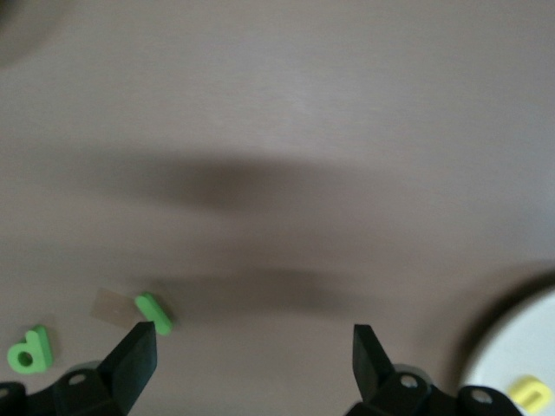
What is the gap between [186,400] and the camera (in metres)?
0.249

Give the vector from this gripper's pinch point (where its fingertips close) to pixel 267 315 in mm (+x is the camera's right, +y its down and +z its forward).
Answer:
(2, 15, 73)

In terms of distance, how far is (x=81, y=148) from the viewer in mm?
209

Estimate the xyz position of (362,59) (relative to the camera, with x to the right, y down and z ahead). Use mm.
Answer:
(51, -92, 204)

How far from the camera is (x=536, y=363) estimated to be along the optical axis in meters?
0.247

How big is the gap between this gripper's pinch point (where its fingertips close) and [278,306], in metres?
0.073

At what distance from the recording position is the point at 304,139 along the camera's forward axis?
0.213 meters

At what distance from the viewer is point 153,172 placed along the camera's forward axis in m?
0.214

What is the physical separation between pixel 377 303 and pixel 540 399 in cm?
14.3

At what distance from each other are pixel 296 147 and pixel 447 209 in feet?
0.361

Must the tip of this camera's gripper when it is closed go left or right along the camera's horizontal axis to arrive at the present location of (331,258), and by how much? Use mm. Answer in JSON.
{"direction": "right", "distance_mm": 46}

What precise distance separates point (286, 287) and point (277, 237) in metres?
0.036

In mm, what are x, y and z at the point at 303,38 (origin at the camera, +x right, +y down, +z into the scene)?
(15, -103, 201)

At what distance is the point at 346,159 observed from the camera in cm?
21.6

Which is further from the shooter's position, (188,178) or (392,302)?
(392,302)

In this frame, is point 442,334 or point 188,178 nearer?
point 188,178

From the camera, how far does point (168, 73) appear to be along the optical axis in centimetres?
20.2

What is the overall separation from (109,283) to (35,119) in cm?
11.4

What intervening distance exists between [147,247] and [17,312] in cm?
10.4

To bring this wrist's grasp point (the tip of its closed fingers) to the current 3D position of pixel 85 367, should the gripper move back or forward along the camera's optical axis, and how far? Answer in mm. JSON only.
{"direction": "back", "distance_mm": 52}

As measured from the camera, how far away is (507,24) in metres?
0.203

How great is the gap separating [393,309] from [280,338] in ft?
0.273

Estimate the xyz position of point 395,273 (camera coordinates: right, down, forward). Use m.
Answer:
(0.081, 0.045, 0.233)

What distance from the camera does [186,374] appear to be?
9.61 inches
